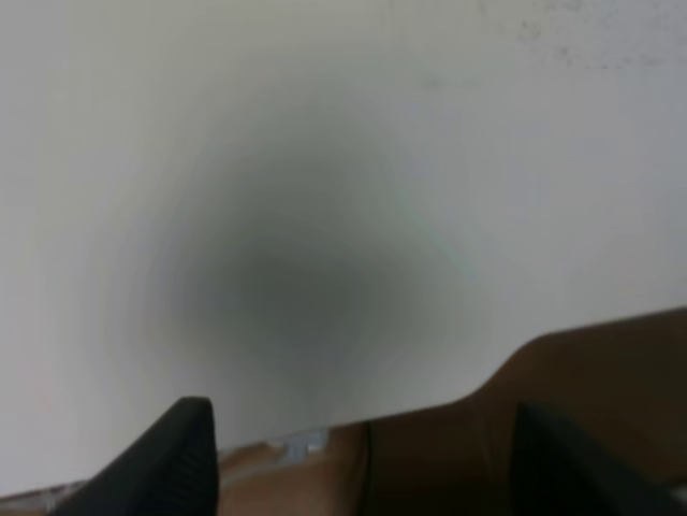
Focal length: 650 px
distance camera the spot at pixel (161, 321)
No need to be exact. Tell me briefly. About 33 cm.
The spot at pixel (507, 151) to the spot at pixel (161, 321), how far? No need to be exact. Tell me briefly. Approximately 20 cm.
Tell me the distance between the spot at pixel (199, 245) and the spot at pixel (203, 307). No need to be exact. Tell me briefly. Somewhere around 3 cm.
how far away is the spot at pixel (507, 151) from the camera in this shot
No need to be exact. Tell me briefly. Looks like 35 cm.
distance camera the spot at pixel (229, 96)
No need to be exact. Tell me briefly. Somewhere near 35 cm.
